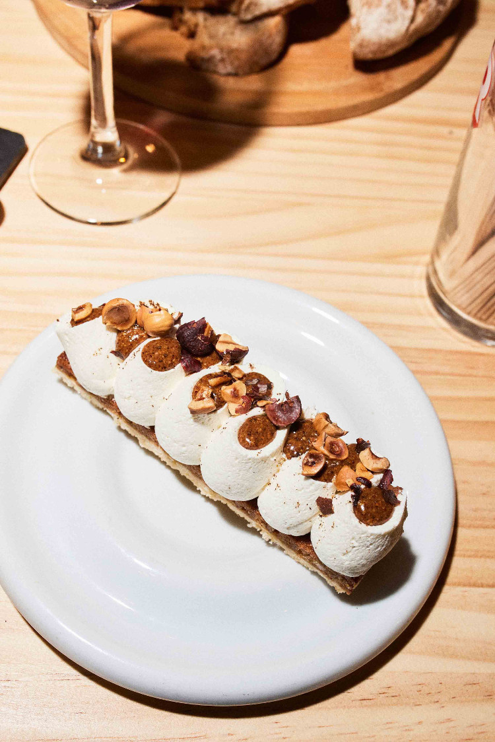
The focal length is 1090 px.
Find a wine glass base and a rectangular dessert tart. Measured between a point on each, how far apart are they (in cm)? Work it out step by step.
Wine glass base: at (105, 181), depth: about 52.5 cm
Rectangular dessert tart: at (235, 435), depth: about 39.6 cm
Offset in the image plane: about 13.0 cm
Depth offset = 52.5 - 39.6 = 12.9 cm
Straight-line distance = sqrt(offset in the image plane^2 + depth offset^2) = sqrt(13.0^2 + 12.9^2) = 18.3 cm
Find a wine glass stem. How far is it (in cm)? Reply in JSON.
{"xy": [102, 95], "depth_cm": 50.1}
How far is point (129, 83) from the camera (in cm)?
55.5
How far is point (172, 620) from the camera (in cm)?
39.0
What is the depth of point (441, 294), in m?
0.495
